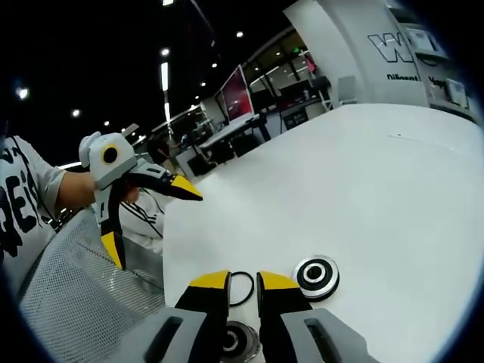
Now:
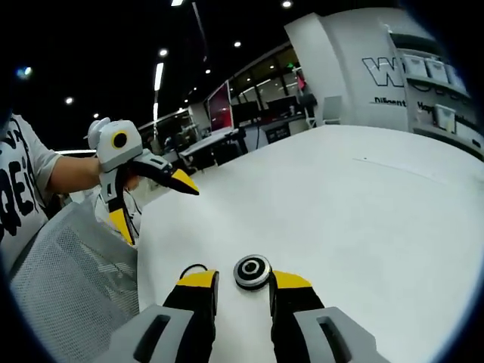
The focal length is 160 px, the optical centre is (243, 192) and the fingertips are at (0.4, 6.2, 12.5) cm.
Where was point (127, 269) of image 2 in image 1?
[148, 275]
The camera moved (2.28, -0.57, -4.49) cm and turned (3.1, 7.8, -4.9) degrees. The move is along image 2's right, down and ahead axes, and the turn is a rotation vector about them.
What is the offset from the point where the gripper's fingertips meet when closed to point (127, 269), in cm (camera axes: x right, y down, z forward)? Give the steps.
Match in image 1: (148, 275)
Lens distortion: too large to triangulate
Depth: about 21.2 cm
Right of the camera: about -21.4 cm
Down from the camera: about 14.2 cm
Offset = (right, down, depth) - fingertips = (-21.4, 14.2, 21.2) - (0.4, 6.2, 12.5) = (-21.8, 8.0, 8.7) cm
Would the fingertips close on that exact spot? no
